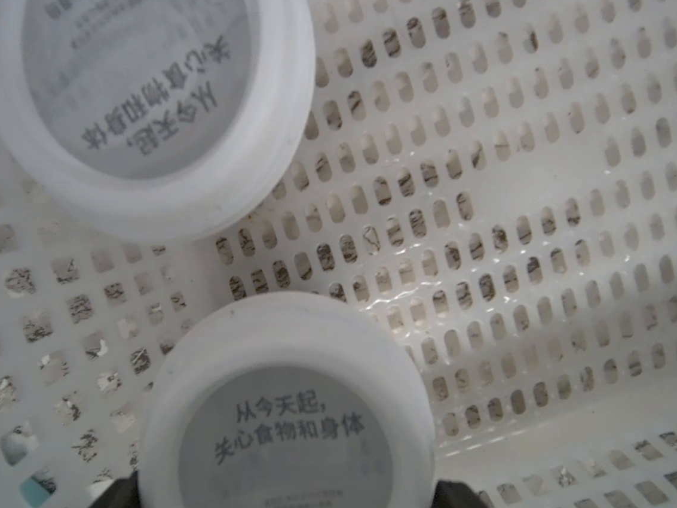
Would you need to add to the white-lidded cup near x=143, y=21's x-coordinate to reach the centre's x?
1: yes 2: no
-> 1: yes
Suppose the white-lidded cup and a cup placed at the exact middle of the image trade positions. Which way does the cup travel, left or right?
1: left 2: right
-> 1: left
